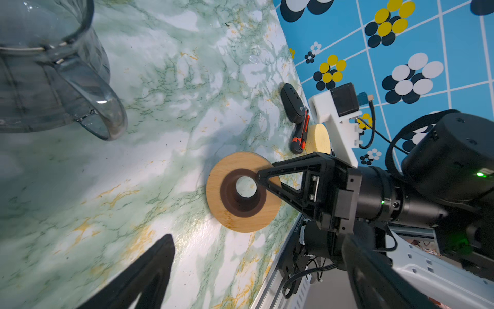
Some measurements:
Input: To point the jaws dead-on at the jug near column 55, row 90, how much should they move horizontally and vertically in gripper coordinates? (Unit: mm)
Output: The gripper should go 130 mm to the left and 66 mm up.
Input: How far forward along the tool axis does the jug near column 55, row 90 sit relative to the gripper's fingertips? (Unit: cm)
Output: 5.5 cm more.
